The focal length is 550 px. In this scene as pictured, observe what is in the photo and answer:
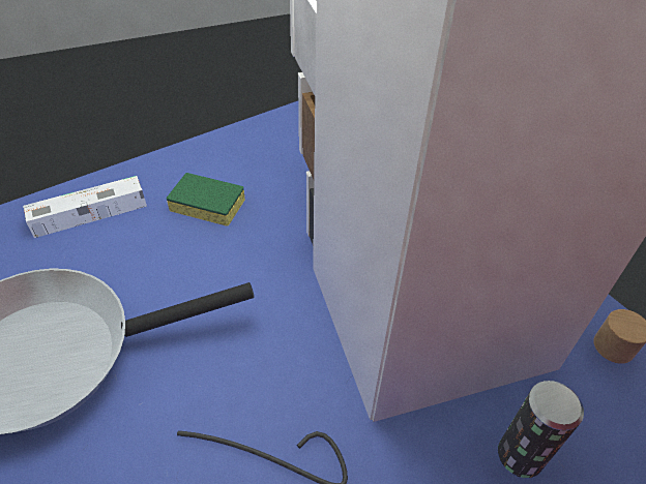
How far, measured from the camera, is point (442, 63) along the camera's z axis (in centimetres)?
32.8

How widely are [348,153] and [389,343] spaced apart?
19.2 centimetres

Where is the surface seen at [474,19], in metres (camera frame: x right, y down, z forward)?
(0.085, -0.125, 0.312)

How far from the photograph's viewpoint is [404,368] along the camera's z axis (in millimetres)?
597

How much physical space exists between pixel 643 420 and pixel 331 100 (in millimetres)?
544

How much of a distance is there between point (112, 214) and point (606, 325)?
752mm

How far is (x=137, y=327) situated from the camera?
0.710m

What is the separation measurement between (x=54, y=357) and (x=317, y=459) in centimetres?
36.7

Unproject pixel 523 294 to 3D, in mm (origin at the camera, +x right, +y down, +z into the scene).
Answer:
(201, 52, 556)

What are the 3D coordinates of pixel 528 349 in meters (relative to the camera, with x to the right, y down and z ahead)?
(0.242, 0.126, 0.654)

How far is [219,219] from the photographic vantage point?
889 mm

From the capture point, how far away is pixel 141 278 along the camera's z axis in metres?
0.820

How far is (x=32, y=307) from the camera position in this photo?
77.5cm

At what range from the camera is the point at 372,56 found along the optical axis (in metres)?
0.428

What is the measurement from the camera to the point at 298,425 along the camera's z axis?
0.670 meters

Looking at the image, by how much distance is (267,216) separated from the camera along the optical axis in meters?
0.914

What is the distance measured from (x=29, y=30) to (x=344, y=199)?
8.245 ft
